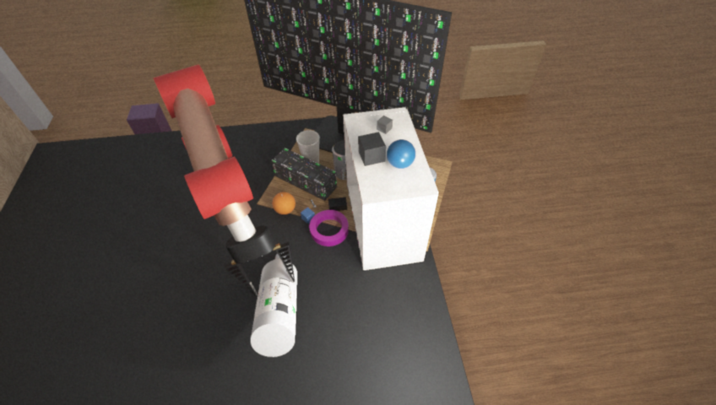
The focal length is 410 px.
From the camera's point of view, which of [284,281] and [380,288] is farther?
[380,288]

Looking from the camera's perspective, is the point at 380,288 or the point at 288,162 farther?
the point at 288,162

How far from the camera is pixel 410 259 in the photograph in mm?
1100

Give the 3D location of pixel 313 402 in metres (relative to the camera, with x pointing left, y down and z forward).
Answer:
(0.097, 0.440, 0.900)

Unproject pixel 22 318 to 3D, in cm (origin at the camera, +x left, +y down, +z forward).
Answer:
(84.5, 29.2, 103.2)

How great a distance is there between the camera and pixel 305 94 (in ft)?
4.428

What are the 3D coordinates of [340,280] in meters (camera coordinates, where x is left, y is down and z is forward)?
(0.046, 0.207, 1.086)

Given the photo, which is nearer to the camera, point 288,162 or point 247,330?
point 247,330

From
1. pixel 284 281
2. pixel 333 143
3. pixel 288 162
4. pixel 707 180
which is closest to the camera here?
pixel 284 281

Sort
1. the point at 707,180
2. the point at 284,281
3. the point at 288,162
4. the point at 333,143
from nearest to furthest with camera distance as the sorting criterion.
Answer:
the point at 284,281
the point at 288,162
the point at 333,143
the point at 707,180

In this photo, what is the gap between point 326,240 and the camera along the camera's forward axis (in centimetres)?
113.5

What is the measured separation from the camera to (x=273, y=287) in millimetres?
921

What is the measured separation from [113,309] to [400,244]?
2.458ft

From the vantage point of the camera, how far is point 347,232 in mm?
1168

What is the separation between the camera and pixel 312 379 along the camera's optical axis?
0.931 m

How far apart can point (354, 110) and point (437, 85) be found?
30.1cm

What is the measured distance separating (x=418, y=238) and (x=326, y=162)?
47.6cm

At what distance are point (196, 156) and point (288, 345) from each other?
432 millimetres

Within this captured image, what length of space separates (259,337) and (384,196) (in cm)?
39.2

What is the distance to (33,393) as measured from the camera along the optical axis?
3.018 feet

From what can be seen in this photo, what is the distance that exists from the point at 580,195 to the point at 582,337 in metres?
0.802

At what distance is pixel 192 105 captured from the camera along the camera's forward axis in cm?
89.4

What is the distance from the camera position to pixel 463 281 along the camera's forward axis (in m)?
1.860
